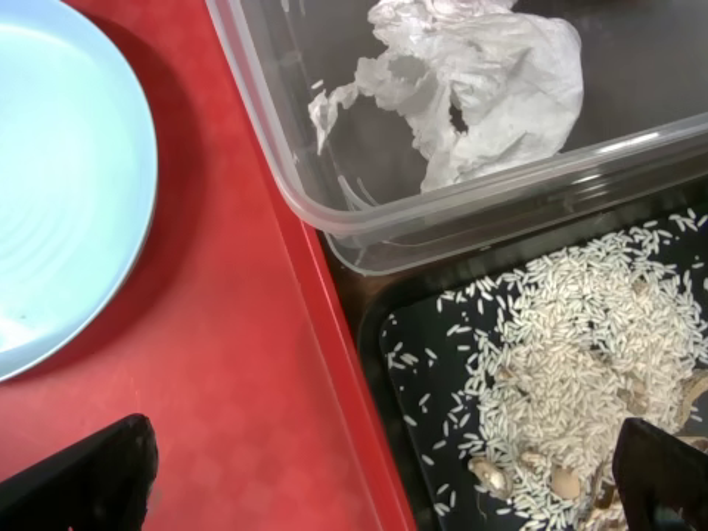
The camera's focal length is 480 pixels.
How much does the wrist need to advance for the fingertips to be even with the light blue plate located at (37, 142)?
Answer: 15.4 centimetres
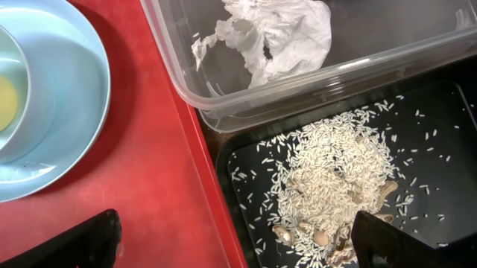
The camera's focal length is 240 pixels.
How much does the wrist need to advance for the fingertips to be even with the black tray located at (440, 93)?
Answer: 16.3 centimetres
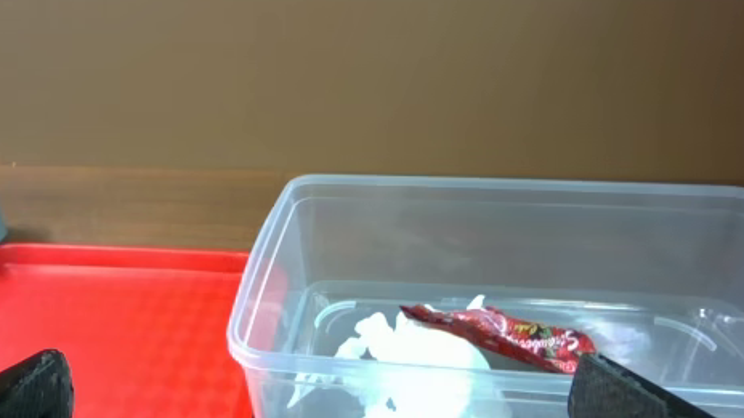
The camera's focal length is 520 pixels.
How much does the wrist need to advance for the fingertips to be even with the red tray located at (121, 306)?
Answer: 25.3 centimetres
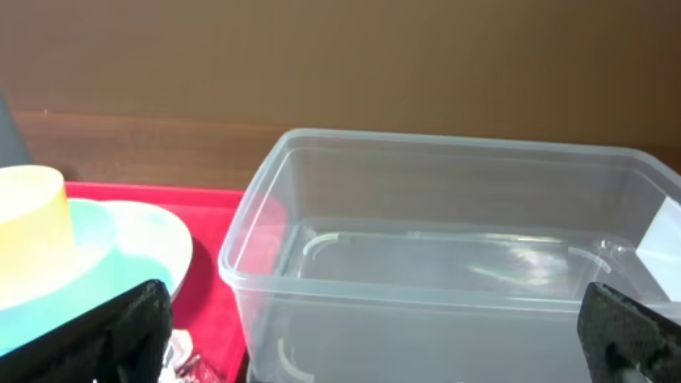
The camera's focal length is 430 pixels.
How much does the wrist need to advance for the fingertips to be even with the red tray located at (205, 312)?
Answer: 15.8 centimetres
